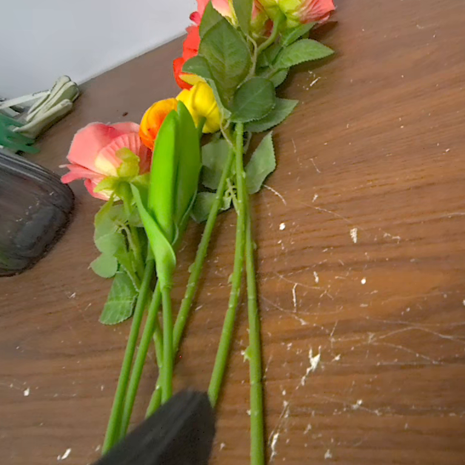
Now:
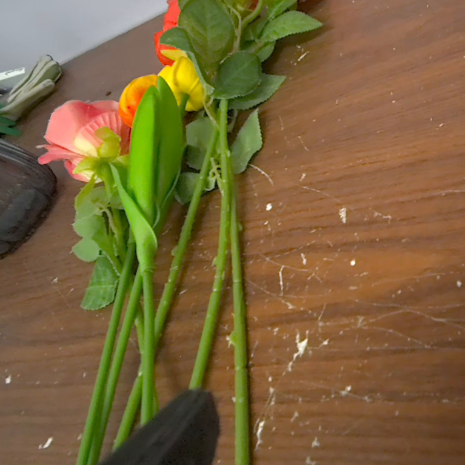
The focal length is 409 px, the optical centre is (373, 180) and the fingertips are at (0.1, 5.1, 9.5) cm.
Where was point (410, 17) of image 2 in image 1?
[417, 46]
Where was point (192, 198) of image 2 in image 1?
[208, 217]
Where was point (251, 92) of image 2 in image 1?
[266, 115]
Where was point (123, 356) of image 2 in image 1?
[141, 370]
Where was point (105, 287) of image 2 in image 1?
[123, 302]
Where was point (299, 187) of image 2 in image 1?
[312, 207]
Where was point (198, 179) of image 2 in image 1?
[214, 199]
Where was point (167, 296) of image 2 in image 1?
[183, 312]
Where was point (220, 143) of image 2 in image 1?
[236, 164]
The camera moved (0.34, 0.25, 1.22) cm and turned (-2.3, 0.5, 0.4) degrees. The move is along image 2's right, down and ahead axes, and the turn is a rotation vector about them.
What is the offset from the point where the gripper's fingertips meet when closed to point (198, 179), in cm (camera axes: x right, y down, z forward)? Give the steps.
Same point in image 1: (214, 199)
Lens distortion: small
Corrected for the turn = (214, 199) rotated by (2.3, -0.5, -0.4) degrees = (210, 184)
Disparity in x = 210 - 198 = 12 px
Pixels from centre = 210 - 373 = -163 px
Depth = (focal length × move right - pixels from centre × move ahead) / disparity = (409 × 0.34 - (-163) × 1.22) / 12 = (139.06 - (-198.86)) / 12 = 337.92 / 12 = 28.2 cm
Right of the camera = (x - centre x) × depth / focal length = (198 - 373) × 28.2 / 409 = -12.1 cm
Down from the camera = (y - centre y) × depth / focal length = (179 - 180) × 28.2 / 409 = -0.1 cm
Offset = (right, down, depth) - fingertips = (-12.1, -0.1, 28.2) - (0.1, 5.1, 9.5) = (-12.2, -5.2, 18.7) cm
Between the fingers? no
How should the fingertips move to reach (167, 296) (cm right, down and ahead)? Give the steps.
Same point in image 1: (183, 312)
Lens distortion: small
Corrected for the turn = (183, 312) rotated by (2.3, -0.5, -0.4) degrees = (182, 296)
Disparity in x = 182 - 167 = 15 px
Pixels from centre = 182 - 373 = -191 px
Depth = (focal length × move right - pixels from centre × move ahead) / disparity = (409 × 0.34 - (-191) × 1.22) / 15 = (139.06 - (-233.02)) / 15 = 372.08 / 15 = 24.8 cm
Right of the camera ≈ -12.6 cm
Down from the camera ≈ 6.6 cm
Offset = (right, down, depth) - fingertips = (-12.6, 6.6, 24.8) - (0.1, 5.1, 9.5) = (-12.7, 1.5, 15.3) cm
Between the fingers? no
